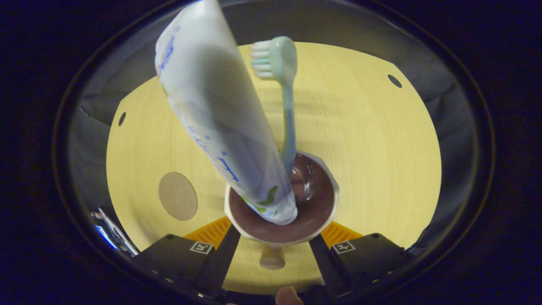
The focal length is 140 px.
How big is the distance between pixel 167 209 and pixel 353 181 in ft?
1.092

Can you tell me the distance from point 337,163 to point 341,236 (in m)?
0.131

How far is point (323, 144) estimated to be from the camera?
19.3 cm

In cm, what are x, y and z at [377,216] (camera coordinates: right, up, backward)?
(18.8, -12.3, -16.5)

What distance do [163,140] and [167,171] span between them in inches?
2.81

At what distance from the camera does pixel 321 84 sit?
8.34 inches

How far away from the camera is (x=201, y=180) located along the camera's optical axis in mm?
190

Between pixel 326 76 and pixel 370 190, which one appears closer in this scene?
pixel 370 190

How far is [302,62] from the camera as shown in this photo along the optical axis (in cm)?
22.3

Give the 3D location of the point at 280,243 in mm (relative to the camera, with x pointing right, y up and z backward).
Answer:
(6, -71, -78)

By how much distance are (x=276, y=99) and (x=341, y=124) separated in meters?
0.119

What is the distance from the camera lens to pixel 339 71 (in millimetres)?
216

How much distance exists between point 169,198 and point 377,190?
369 millimetres

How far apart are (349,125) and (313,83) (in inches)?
4.32

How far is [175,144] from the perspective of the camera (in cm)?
20.4

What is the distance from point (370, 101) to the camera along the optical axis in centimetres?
20.2

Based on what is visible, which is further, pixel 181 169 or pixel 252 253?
pixel 181 169

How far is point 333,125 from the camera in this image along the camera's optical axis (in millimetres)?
198

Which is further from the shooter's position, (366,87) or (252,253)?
(366,87)

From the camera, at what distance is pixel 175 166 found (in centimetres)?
19.6

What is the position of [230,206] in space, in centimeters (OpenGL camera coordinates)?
(-2.8, -3.8, -8.3)
